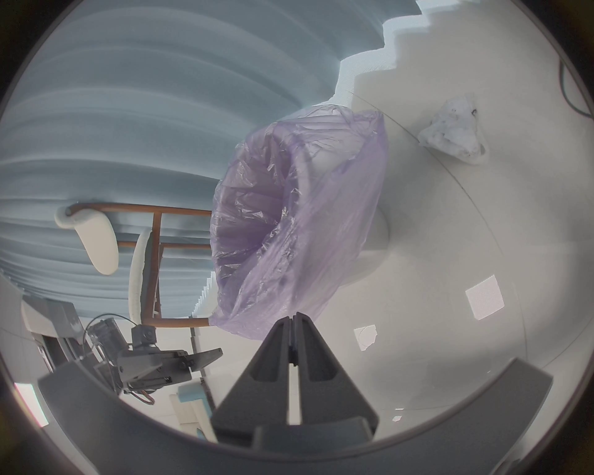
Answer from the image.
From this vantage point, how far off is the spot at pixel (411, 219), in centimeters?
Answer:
around 24.2 centimeters
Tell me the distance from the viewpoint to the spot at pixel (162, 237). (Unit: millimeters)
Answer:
around 659 millimeters
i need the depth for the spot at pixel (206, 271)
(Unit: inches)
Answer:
around 42.2 inches
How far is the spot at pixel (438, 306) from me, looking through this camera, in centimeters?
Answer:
around 19.3 centimeters
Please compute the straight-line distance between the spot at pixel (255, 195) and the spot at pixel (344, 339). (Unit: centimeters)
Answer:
around 35.6 centimeters
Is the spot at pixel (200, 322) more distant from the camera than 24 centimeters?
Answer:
yep
